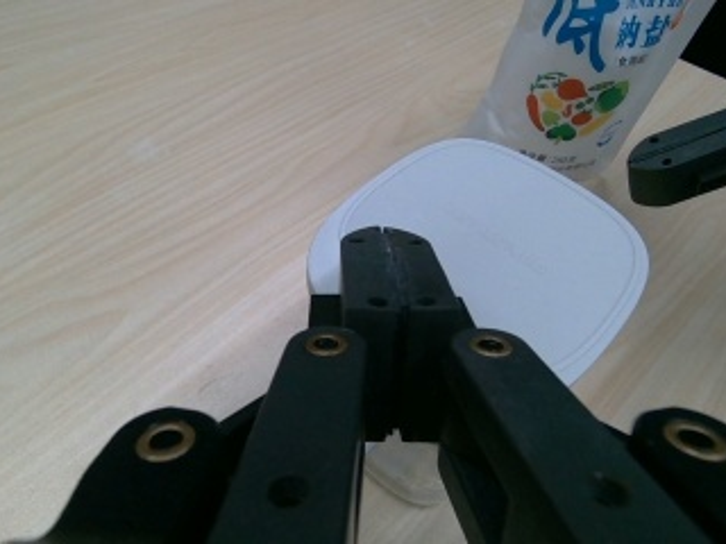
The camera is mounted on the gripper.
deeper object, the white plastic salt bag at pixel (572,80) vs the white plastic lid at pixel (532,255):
the white plastic salt bag
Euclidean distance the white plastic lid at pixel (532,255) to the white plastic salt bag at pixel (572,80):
0.168 m
